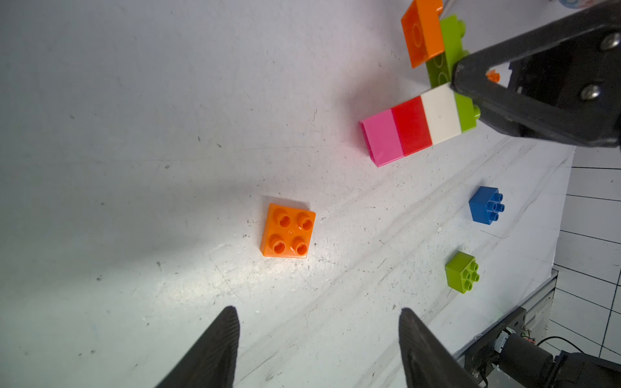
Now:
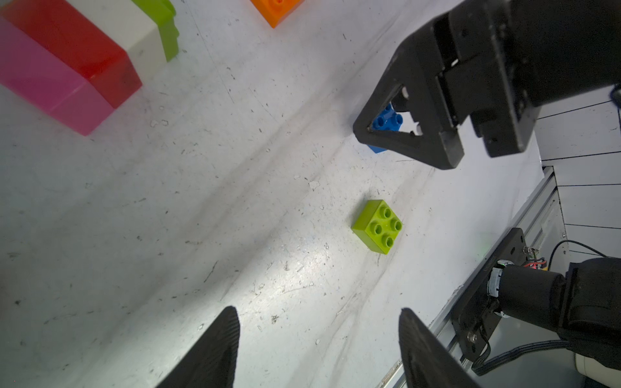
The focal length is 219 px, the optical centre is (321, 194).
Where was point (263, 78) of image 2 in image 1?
[443, 152]
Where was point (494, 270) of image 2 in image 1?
[502, 332]
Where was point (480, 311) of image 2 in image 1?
[485, 358]
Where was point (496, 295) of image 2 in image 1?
[499, 351]
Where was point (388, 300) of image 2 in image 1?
[443, 324]
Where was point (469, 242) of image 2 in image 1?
[494, 305]
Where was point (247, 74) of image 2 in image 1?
[438, 147]
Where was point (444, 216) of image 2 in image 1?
[489, 279]
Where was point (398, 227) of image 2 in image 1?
[476, 279]
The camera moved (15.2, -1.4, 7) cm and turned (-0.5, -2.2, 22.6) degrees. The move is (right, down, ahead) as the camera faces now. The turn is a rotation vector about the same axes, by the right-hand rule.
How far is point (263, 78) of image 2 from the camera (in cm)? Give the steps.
Same point in image 1: (443, 152)
Lens distortion: small, but non-square pixels can throw off triangulation
Depth ~ 15.6 cm
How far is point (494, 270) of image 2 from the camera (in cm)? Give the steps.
Same point in image 1: (502, 332)
Lens distortion: small, but non-square pixels can throw off triangulation
Depth ~ 28.4 cm
